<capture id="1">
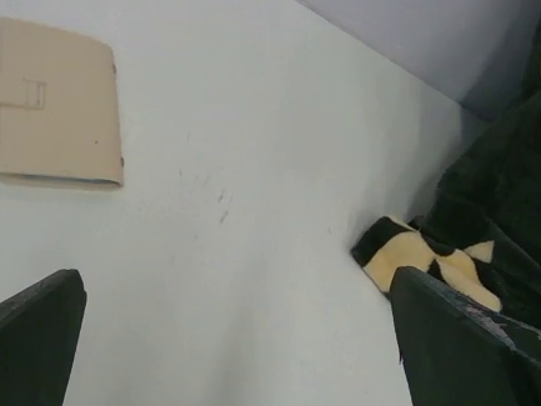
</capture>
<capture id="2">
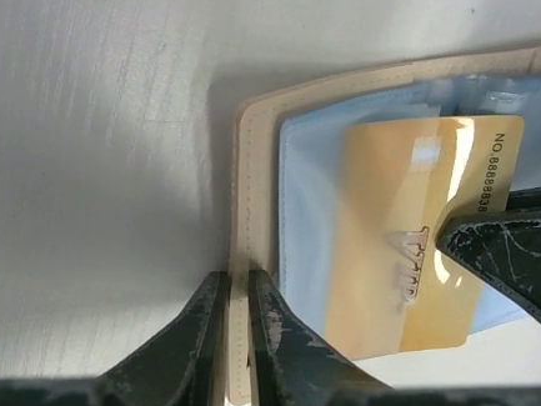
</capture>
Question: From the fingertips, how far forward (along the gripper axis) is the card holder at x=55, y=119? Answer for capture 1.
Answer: 17.2 centimetres.

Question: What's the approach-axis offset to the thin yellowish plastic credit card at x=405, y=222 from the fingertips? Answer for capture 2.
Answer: 1.7 centimetres.

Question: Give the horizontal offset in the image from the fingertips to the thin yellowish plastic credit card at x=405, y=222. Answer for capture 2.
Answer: 5.0 centimetres right.

